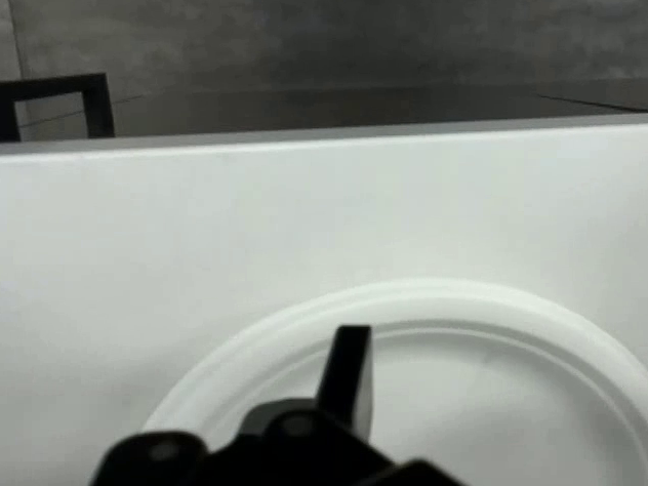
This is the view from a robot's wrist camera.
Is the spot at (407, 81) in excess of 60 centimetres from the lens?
Yes.
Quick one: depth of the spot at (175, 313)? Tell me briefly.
About 26.1 centimetres.
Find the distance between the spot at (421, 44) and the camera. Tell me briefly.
99.3 centimetres.
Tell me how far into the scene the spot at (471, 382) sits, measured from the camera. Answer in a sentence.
Its depth is about 26.7 centimetres.
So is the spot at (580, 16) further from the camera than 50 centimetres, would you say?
Yes.
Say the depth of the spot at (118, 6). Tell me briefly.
Around 100.7 centimetres.
